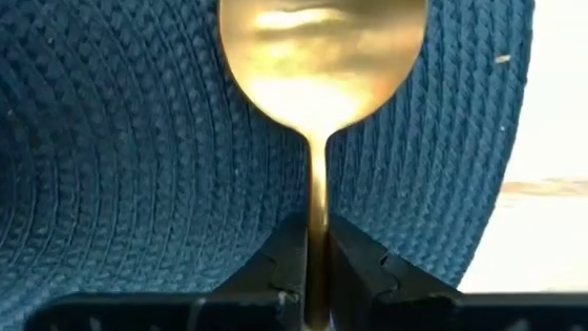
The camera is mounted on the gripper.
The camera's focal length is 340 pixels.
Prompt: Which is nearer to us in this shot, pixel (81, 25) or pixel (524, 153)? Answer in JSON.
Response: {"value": "pixel (81, 25)"}

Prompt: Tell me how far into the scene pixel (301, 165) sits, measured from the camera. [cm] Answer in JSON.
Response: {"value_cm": 9.7}

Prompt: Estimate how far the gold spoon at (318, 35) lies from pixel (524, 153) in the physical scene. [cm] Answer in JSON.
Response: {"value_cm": 8.0}

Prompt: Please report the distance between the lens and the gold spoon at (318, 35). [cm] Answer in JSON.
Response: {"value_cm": 8.5}

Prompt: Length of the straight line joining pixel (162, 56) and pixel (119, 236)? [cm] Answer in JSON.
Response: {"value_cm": 5.3}

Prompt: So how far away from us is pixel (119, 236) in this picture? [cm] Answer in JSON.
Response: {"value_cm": 9.6}

